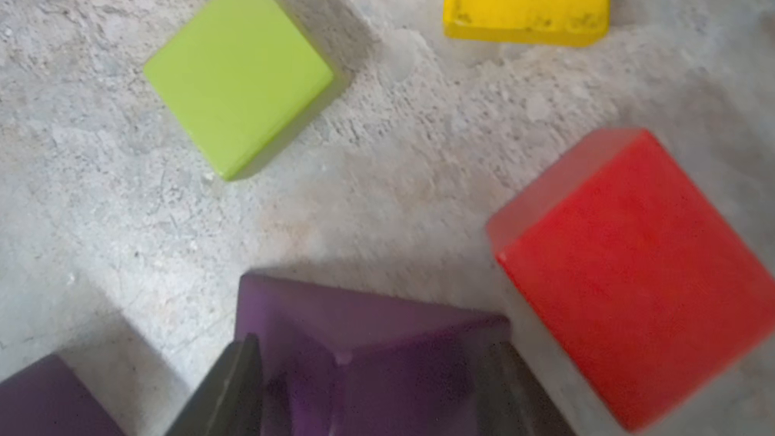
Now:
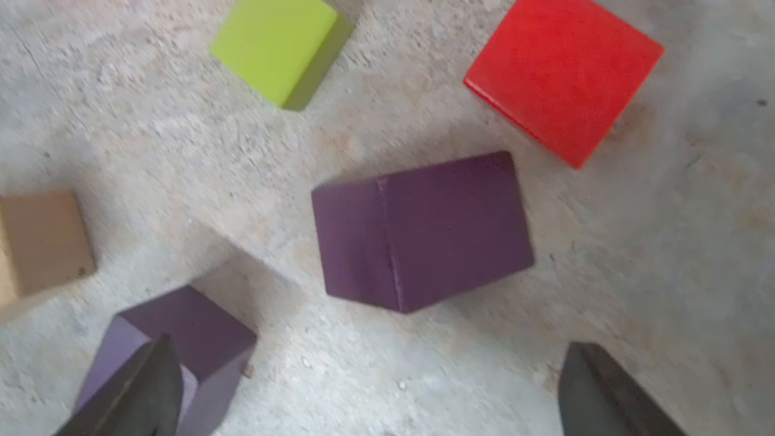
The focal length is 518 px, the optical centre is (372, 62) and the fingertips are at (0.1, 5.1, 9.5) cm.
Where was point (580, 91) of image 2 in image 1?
[661, 332]
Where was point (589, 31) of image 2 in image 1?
[692, 250]
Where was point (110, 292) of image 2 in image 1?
out of view
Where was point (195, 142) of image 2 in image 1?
[103, 171]
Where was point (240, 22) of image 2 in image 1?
[194, 46]
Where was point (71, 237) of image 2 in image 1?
out of view
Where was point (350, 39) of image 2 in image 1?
[339, 100]
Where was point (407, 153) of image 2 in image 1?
[381, 274]
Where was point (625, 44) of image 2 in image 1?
[740, 288]
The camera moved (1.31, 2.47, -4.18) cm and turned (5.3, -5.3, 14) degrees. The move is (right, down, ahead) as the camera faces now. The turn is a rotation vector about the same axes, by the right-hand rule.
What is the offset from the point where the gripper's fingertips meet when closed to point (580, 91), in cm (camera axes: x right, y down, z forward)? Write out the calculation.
Same point in image 1: (661, 332)
Lens distortion: small
Without the rotation = (661, 332) rotated by (-5.3, 5.3, -14) degrees = (816, 321)
Parallax in x = 816 - 580 = 236 px
Pixels from centre = 816 - 372 = 444 px
Depth = (focal length * move right - pixels from centre * move ahead) / parallax = (518 * 1.31 - 444 * (-4.18)) / 236 = (678.58 - (-1855.92)) / 236 = 2534.5 / 236 = 10.7 cm
Right of the camera = (x - centre x) * depth / focal length = (580 - 372) * 10.7 / 518 = 4.3 cm
Down from the camera = (y - centre y) * depth / focal length = (91 - 62) * 10.7 / 518 = 0.6 cm
From the fingertips = (right, down, depth) - fingertips = (4.3, 0.6, 10.7) - (0.1, 5.1, 9.5) = (4.2, -4.5, 1.2) cm
If I closed now, would that point be between the fingertips? no
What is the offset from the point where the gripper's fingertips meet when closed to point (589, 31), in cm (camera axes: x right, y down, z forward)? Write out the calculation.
Same point in image 1: (692, 250)
Lens distortion: small
Without the rotation = (692, 250) rotated by (-5.3, 5.3, -14) degrees = (822, 222)
Parallax in x = 822 - 589 = 233 px
Pixels from centre = 822 - 372 = 450 px
Depth = (focal length * move right - pixels from centre * move ahead) / parallax = (518 * 1.31 - 450 * (-4.18)) / 233 = (678.58 - (-1881)) / 233 = 2559.58 / 233 = 11.0 cm
Right of the camera = (x - centre x) * depth / focal length = (589 - 372) * 11.0 / 518 = 4.6 cm
Down from the camera = (y - centre y) * depth / focal length = (31 - 62) * 11.0 / 518 = -0.7 cm
From the fingertips = (right, down, depth) - fingertips = (4.6, -0.7, 11.0) - (0.1, 5.1, 9.5) = (4.5, -5.8, 1.5) cm
If I closed now, would that point be between the fingertips? no
